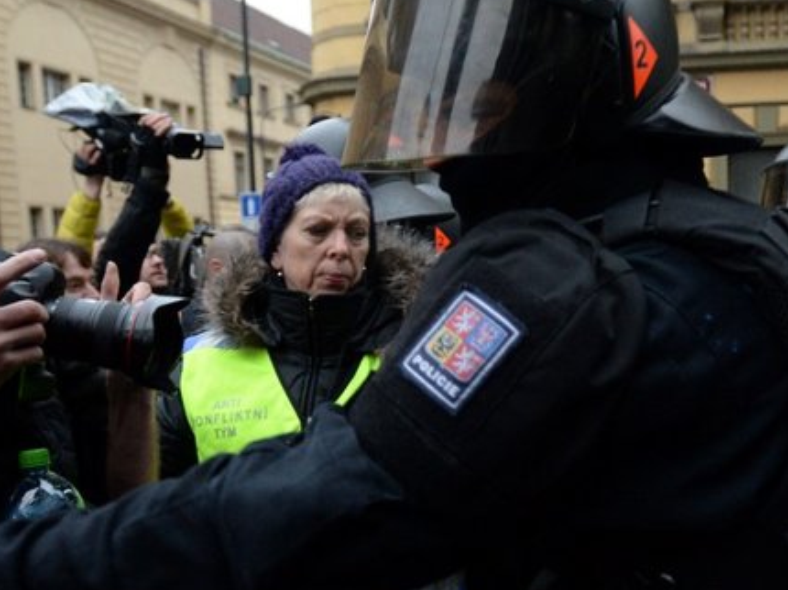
[INFO] the knit purple hat at (x=297, y=185) - width: 18.5 centimeters
[INFO] the black riot helmet at (x=526, y=44) observed depth: 109.3 centimeters
